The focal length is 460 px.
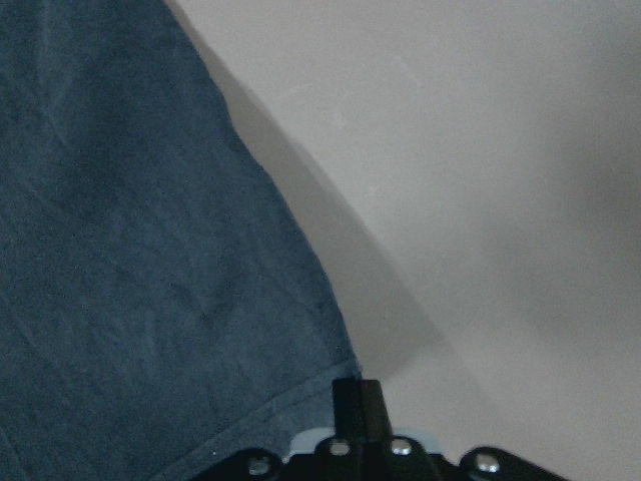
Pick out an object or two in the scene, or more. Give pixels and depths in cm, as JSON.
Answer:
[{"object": "shirt", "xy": [120, 251], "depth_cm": 19.3}]

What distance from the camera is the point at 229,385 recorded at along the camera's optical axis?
18.5 cm

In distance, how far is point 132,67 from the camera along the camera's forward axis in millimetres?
192

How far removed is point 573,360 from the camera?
0.586 ft

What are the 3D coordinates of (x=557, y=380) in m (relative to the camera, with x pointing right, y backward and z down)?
(0.091, -0.179, 0.055)

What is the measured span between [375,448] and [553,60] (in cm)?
15.9

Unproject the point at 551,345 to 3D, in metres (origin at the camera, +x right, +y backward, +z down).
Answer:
(0.089, -0.179, 0.041)

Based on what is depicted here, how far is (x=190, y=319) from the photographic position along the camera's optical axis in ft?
0.618

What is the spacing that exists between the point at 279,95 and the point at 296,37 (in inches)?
0.97

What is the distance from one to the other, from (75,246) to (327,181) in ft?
0.357

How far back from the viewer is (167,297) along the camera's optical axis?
0.190 meters

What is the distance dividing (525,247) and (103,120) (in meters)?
0.178

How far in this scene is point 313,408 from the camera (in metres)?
0.176

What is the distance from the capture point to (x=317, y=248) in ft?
0.617

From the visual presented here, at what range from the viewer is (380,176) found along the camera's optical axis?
0.610 ft
